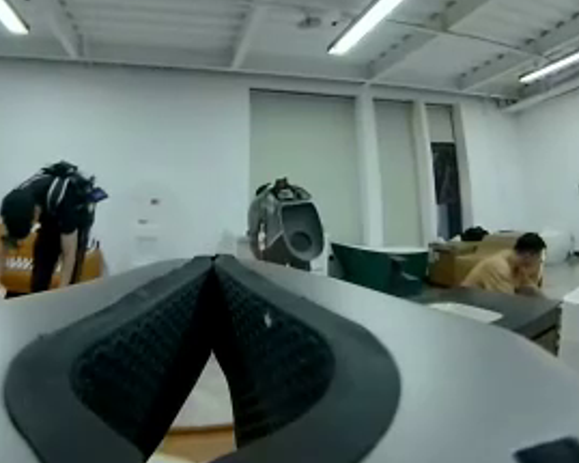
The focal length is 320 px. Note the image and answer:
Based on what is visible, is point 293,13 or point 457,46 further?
point 457,46

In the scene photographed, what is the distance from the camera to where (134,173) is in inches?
125.56

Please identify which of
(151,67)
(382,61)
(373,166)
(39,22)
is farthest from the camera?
(373,166)

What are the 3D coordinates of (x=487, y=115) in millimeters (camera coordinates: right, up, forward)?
(3225, 1586, 4803)

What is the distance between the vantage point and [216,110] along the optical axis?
3.419m

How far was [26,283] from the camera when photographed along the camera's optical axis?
8.019 ft

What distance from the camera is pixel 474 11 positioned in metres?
2.267

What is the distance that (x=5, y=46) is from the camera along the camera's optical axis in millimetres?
2370

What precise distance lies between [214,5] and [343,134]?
236.5 cm

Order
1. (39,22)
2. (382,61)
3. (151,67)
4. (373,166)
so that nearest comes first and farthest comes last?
(39,22)
(151,67)
(382,61)
(373,166)

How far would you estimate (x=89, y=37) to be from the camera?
259.9cm

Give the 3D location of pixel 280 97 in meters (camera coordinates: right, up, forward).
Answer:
(-0.064, 1.594, 3.774)

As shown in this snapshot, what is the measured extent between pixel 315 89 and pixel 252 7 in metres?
1.783

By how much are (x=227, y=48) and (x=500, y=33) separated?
3090mm

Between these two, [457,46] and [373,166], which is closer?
[457,46]

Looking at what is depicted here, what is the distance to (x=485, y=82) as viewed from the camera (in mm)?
4026

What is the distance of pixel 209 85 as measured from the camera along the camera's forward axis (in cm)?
336.2

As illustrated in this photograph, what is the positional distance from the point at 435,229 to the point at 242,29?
356.6 centimetres

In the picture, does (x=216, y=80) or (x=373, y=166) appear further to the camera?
(x=373, y=166)

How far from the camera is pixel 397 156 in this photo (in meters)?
4.427

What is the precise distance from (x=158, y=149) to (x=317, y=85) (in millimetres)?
2139

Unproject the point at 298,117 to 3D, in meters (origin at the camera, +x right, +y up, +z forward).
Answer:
(0.139, 1.364, 3.871)

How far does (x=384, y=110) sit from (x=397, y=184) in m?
1.001
